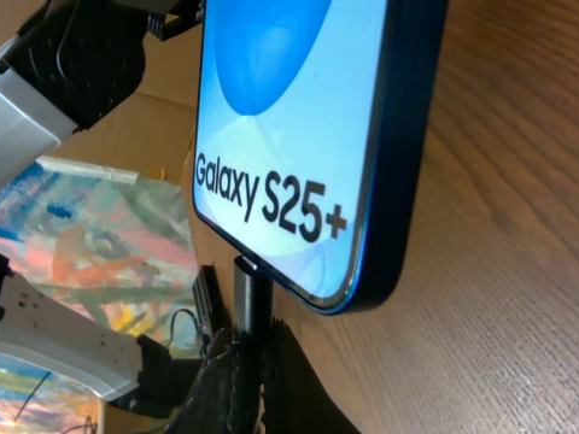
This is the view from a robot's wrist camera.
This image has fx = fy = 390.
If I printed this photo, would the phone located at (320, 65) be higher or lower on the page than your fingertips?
higher
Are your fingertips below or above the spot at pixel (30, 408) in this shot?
above
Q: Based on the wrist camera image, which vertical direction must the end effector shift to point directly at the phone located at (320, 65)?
up
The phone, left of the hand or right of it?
right
